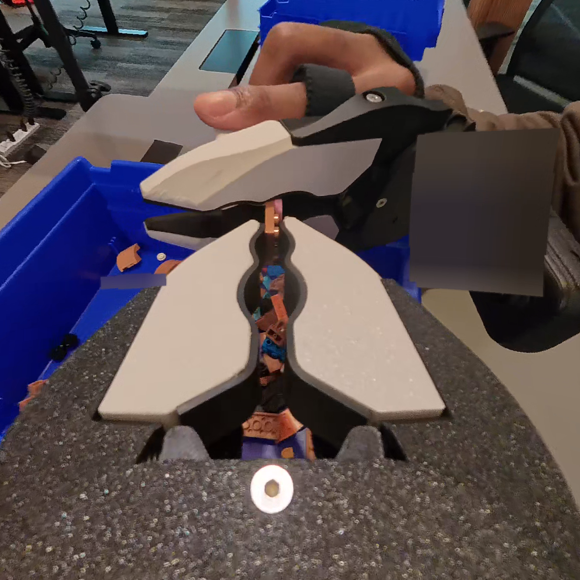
Q: What's the depth to the spot at pixel (33, 277)?
A: ~26.2 centimeters
Q: Checking: how far is the spot at pixel (575, 17) from my camera right now?
A: ~114.1 centimeters
Q: Please compute the straight-line distance between the spot at pixel (95, 216) and the spot at pixel (515, 2).
A: ~170.7 centimeters
Q: Distance to the spot at pixel (445, 304) exceeds distance to the spot at pixel (63, 337) by how much?
A: ~7.5 centimeters
Q: Could you check which is nearer to the camera, the spot at pixel (515, 2) or the spot at pixel (95, 216)?
A: The spot at pixel (95, 216)
Q: The spot at pixel (30, 377) — depth?
A: ~27.5 centimeters
